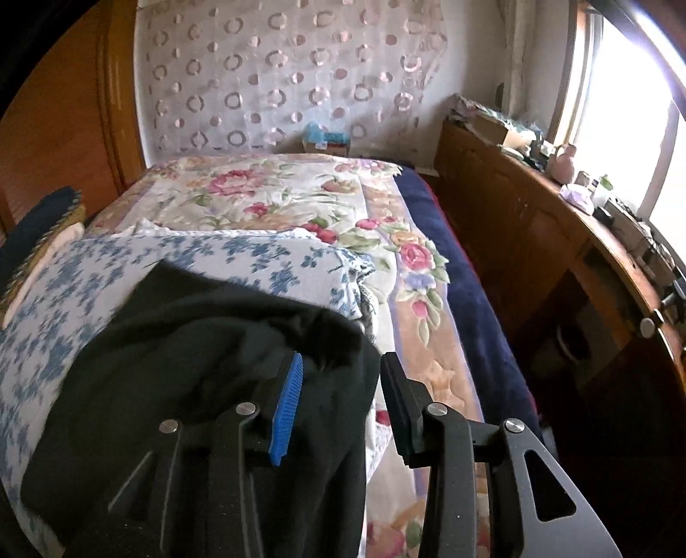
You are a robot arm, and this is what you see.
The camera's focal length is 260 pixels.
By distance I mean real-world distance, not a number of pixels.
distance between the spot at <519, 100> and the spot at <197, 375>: 81.4 in
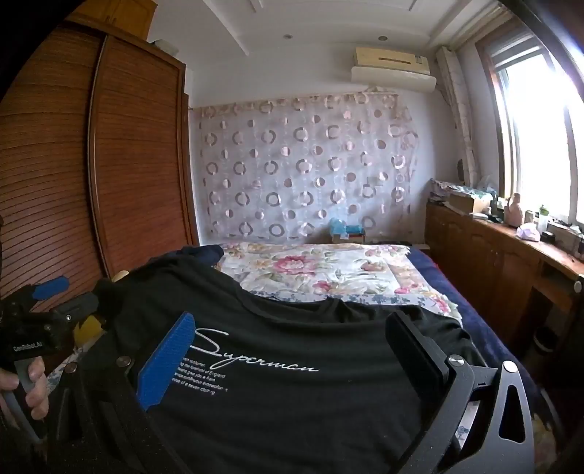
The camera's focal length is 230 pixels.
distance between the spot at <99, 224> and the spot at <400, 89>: 100.8 in
